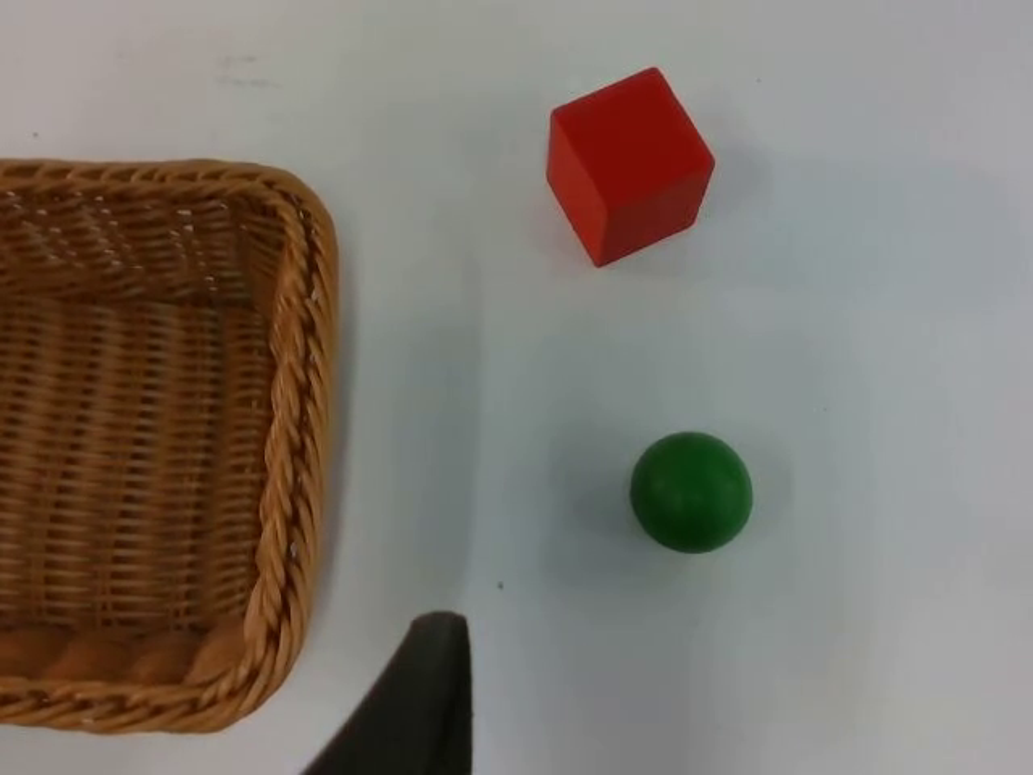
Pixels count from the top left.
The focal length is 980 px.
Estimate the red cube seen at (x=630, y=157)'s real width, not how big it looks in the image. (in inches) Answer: 2.5
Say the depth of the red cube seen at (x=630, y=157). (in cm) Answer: 38.0
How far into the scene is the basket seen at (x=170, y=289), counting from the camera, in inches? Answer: 15.5
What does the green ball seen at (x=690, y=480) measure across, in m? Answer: 0.043
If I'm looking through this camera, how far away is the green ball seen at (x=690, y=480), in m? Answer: 0.345
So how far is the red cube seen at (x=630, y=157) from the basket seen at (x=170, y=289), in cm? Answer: 18.8
